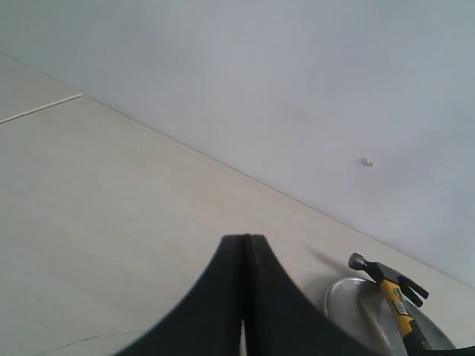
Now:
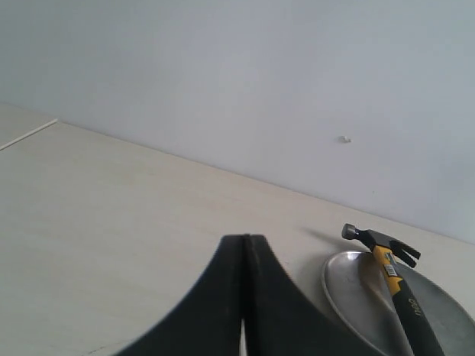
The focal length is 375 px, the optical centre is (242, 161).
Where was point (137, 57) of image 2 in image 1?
[172, 46]
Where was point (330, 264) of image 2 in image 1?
[333, 289]
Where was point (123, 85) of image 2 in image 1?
[153, 71]
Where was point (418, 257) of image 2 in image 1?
[425, 297]
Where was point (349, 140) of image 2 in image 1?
[371, 163]
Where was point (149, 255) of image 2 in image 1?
[154, 248]
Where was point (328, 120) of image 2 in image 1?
[354, 141]
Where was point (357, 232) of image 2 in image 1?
[365, 264]
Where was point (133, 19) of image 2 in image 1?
[175, 7]
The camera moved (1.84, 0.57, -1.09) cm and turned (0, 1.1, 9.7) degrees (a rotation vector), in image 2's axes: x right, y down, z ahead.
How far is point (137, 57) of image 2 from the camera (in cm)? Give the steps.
Match in image 1: (172, 46)
Lens distortion: small
Without the rotation = (172, 46) rotated by (0, -1.1, -9.7) degrees = (146, 60)
Shift in x = 146 - 137 = 9 px, too small to triangulate
Estimated depth: about 62.3 cm
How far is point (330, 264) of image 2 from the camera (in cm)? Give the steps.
Match in image 1: (333, 289)
Lens distortion: small
Without the rotation = (333, 289) rotated by (0, -1.1, -9.7) degrees = (346, 272)
Shift in x = 346 - 330 = 16 px
Pixels from centre = 346 - 242 = 104 px
Depth = (focal length * move right - pixels from centre * move ahead) / shift = (375 * 1.84 - 104 * (-1.09)) / 16 = (690 - (-113.36)) / 16 = 803.36 / 16 = 50.2 cm
